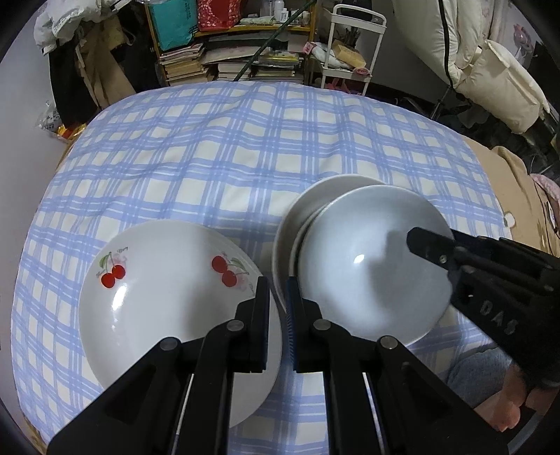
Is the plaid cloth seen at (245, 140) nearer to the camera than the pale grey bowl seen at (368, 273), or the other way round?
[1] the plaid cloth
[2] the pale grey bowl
[2] the pale grey bowl
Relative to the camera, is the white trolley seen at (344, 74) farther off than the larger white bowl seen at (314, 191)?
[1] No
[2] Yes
[2] Yes
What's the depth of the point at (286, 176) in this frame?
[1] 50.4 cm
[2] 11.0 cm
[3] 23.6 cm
[3] 23.6 cm
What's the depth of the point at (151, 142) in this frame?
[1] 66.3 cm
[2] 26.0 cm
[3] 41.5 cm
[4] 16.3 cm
[2] 26.0 cm
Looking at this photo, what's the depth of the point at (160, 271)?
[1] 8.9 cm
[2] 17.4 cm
[2] 17.4 cm
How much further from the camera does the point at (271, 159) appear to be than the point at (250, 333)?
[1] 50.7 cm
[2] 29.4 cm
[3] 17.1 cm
[3] 17.1 cm
